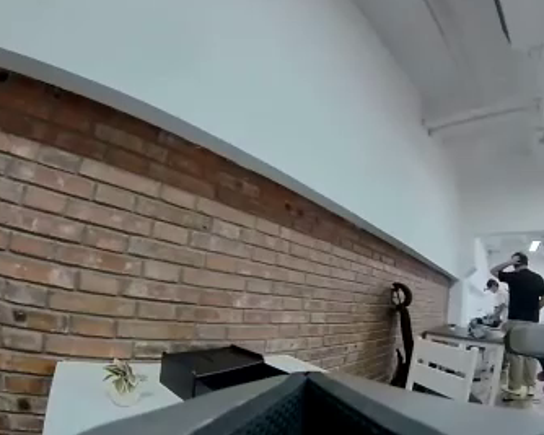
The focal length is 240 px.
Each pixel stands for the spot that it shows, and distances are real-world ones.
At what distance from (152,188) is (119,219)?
133 millimetres

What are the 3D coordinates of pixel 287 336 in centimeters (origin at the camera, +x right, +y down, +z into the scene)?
(5.8, 49.9, 95.6)

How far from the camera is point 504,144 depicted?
2504mm

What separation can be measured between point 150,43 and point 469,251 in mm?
4021

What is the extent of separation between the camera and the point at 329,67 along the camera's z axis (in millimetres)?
1170

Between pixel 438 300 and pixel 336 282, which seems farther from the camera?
pixel 438 300

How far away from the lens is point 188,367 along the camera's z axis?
0.474m

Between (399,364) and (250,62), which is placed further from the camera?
(399,364)

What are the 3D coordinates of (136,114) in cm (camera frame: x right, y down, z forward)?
(-38.9, -29.6, 65.0)

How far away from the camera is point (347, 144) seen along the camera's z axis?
1.174m

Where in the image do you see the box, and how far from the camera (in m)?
(209,365), 0.530 m

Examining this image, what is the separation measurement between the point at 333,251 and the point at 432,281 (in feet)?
6.235

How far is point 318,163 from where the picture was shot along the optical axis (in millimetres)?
1003

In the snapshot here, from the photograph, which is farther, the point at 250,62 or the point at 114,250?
the point at 250,62

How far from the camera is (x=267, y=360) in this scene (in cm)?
82.0

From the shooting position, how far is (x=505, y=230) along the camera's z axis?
255.3cm

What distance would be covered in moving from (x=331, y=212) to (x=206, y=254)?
0.704 metres

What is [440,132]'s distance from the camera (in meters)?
2.234
